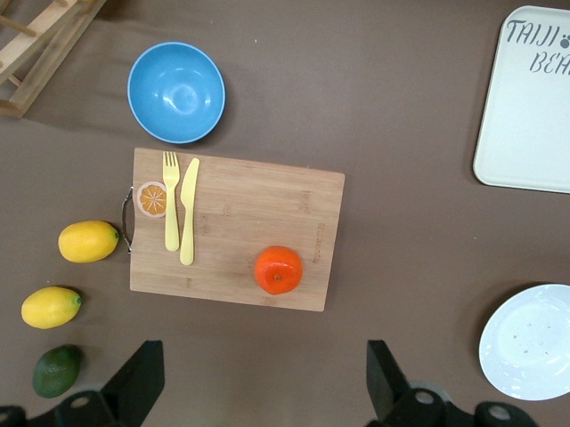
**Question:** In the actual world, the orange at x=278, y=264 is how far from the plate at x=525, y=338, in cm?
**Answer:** 47.8cm

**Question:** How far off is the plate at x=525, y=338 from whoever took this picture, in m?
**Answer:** About 0.616m from the camera.

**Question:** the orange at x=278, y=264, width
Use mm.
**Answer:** 72mm wide.

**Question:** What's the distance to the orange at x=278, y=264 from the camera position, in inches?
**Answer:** I'd say 20.3in.

